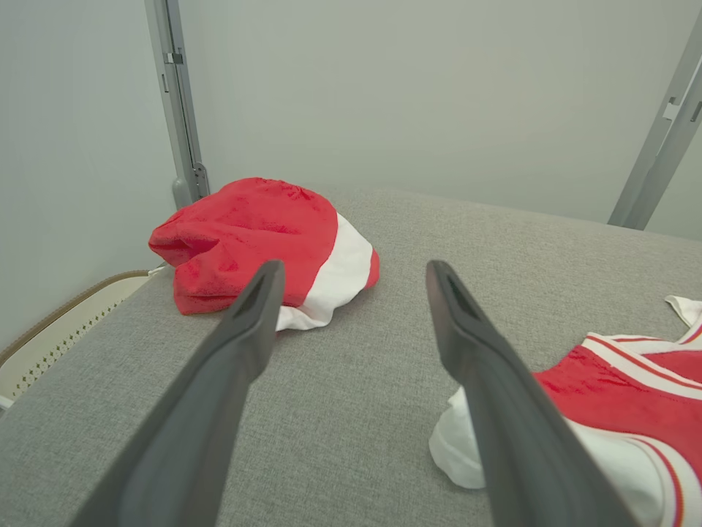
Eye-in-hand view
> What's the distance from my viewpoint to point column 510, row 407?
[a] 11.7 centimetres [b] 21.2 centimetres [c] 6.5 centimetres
c
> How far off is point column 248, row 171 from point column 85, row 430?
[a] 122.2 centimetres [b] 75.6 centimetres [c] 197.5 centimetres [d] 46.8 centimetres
b
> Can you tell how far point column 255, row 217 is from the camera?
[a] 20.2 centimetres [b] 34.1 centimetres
b
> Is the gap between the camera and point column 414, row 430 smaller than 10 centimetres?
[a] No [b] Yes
a
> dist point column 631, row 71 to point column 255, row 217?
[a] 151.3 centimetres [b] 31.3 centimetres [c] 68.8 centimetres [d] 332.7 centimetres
c
